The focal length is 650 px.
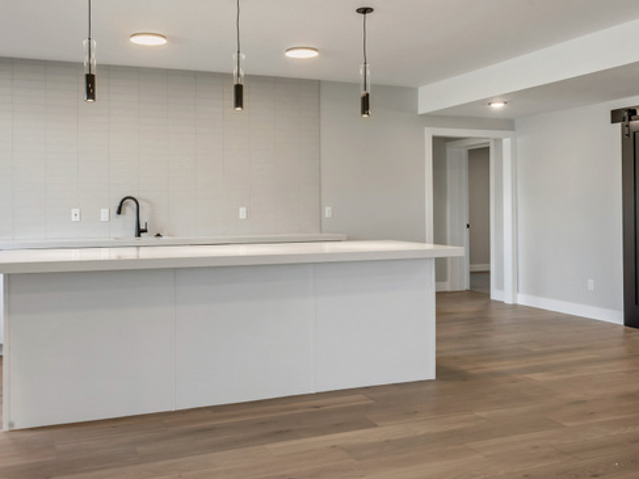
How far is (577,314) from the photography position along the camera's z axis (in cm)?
724

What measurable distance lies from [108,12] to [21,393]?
252 cm

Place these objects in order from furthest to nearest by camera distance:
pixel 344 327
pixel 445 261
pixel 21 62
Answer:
pixel 445 261
pixel 21 62
pixel 344 327

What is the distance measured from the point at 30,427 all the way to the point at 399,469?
199cm

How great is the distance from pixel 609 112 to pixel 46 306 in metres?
5.71

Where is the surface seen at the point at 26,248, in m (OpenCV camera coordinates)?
(-2.49, 0.07, 5.46)

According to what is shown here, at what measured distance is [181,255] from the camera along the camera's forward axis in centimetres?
370

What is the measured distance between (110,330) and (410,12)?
9.36 ft

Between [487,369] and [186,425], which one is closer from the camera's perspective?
[186,425]

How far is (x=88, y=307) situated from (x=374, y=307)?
71.6 inches

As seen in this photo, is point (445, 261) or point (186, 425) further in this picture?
point (445, 261)

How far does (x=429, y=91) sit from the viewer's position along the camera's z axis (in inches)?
284

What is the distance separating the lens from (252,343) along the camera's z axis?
4002 mm

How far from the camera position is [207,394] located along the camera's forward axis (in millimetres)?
3898

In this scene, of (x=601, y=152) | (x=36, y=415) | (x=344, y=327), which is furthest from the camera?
(x=601, y=152)

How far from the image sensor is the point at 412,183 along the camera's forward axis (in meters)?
7.36

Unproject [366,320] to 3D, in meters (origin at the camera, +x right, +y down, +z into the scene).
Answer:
(0.30, 0.53, 4.34)

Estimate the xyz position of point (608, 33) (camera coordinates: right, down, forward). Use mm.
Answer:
(2190, -1574, 4994)

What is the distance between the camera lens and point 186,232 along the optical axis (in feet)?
20.7

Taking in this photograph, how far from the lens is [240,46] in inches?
210

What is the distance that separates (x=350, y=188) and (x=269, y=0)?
3129 mm

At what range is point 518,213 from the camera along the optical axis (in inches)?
315

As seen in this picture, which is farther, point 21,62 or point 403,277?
point 21,62
